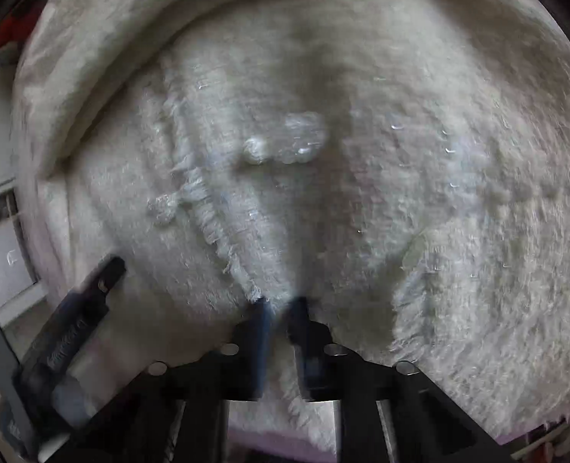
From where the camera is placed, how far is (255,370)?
6.5 cm

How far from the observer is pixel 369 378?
5.7cm

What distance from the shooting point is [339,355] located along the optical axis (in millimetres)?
68

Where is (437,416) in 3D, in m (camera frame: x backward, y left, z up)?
(-0.040, -0.044, -0.051)

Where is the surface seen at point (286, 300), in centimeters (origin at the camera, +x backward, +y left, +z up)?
(-10.1, -0.1, -3.1)

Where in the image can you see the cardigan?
(396,194)

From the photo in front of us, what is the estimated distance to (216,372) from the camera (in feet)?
0.194

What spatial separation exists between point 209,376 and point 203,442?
0.023 meters

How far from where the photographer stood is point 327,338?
0.078 metres

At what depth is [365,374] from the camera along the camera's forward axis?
2.29 inches

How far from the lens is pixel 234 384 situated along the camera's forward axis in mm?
58

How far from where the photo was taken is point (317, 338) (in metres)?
0.078

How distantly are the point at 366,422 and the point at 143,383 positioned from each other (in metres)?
0.063
